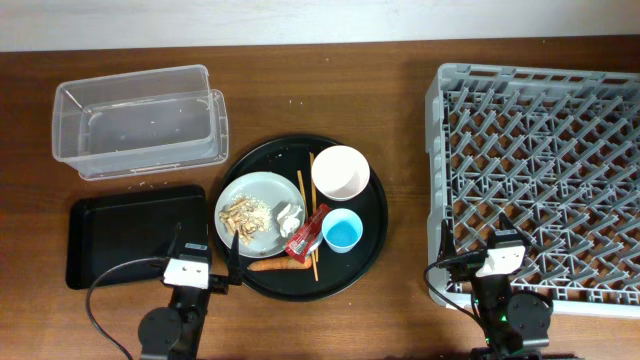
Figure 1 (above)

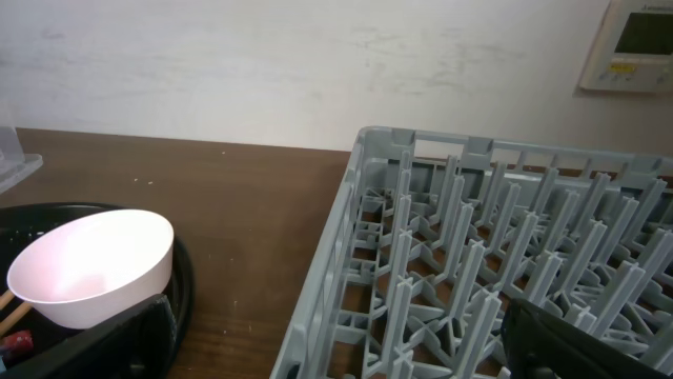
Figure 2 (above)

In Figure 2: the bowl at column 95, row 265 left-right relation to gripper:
left
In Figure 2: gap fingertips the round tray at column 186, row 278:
25.2 cm
